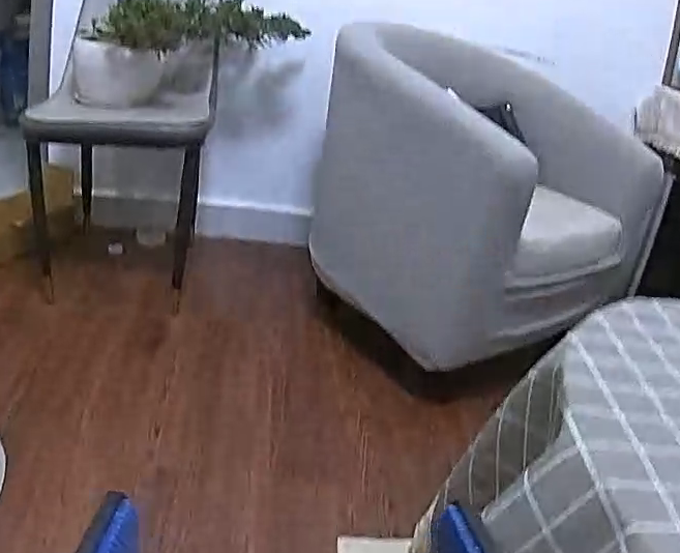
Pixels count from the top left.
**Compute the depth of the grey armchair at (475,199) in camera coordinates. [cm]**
roughly 104 centimetres

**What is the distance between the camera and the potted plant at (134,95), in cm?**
roughly 132 centimetres

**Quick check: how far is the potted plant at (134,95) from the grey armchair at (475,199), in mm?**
roughly 779 millimetres

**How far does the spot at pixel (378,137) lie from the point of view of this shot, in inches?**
roughly 47 inches

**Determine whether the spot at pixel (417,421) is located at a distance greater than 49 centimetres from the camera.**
yep

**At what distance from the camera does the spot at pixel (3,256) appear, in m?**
roughly 1.47 metres

